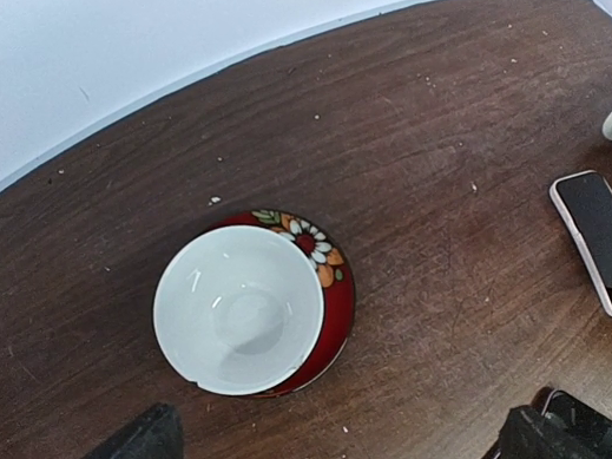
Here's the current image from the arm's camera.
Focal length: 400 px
Horizontally in the image, is the phone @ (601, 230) on the left or the right of the bowl @ (239, 310)?

right

Is the red saucer @ (329, 262) positioned right of where the gripper is?

No.

Would the fingertips move past the phone with the gripper advancing 20 cm?

No.

